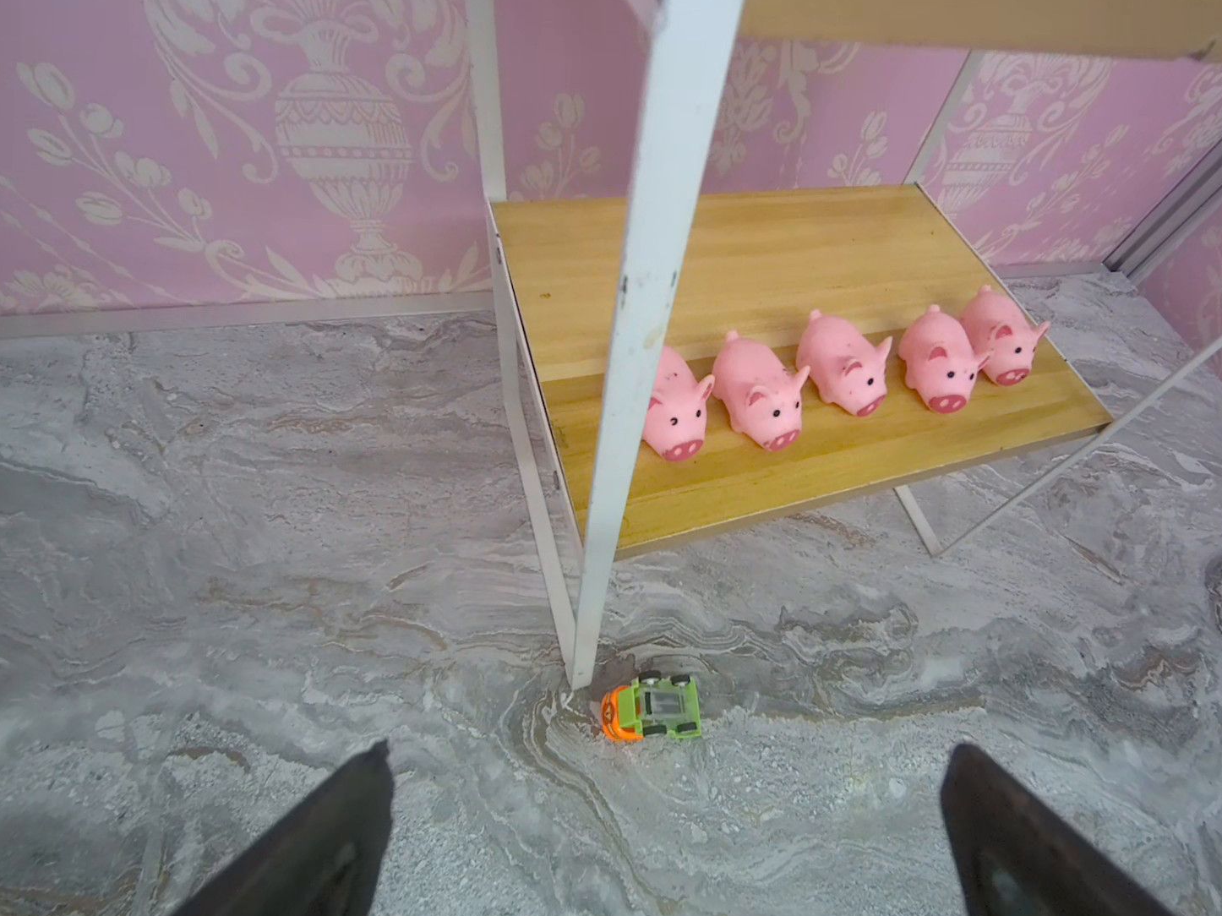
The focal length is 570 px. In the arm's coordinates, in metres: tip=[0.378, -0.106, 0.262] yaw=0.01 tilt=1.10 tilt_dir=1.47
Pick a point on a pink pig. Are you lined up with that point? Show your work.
Pink pig: pixel (845, 364)
Spot straight below the gripper: (571, 850)
Error right in the picture ~ 0.095 m
Error up in the picture ~ 0.162 m
Picture right, in the arm's axes = (cos(yaw), sin(yaw)) = (cos(0.01), sin(0.01)) = (1.000, 0.010)
Picture up, in the arm's axes = (-sin(yaw), cos(yaw)) = (-0.010, 1.000)
Move = error right * picture right + error up * picture up = 0.095 * (1.000, 0.010) + 0.162 * (-0.010, 1.000) = (0.093, 0.163) m
New position = tip + move = (0.378, -0.106) + (0.093, 0.163) = (0.471, 0.057) m
Distance to move = sqrt(0.093**2 + 0.163**2) = 0.188 m
Lined up (within 0.02 m)? 0.188 >= 0.02, so no
